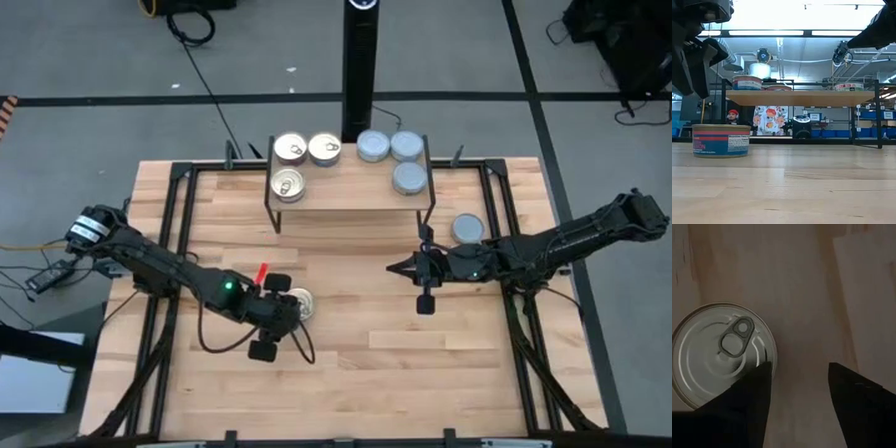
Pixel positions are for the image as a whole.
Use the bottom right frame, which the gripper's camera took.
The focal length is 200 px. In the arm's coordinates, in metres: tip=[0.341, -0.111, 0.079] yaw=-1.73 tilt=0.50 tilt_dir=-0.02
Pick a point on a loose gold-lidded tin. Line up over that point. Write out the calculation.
Loose gold-lidded tin: at (722, 364)
Where the gripper would land: (801, 370)
Error right in the image: about -0.063 m
Error up in the image: about 0.005 m
Image right, in the arm's axes = (cos(yaw), sin(yaw)) = (cos(-1.73), sin(-1.73)) = (-0.159, -0.987)
Image up, in the arm's axes = (-sin(yaw), cos(yaw)) = (0.987, -0.159)
Move = error right * image right + error up * image up = -0.063 * (-0.159, -0.987) + 0.005 * (0.987, -0.159) = (0.015, 0.061) m
Goal = tip + move = (0.341, -0.111) + (0.015, 0.061) = (0.356, -0.050) m
Distance to move = sqrt(0.015^2 + 0.061^2) = 0.063 m
Lined up to begin with (within 0.02 m)? 0.063 >= 0.02, so no
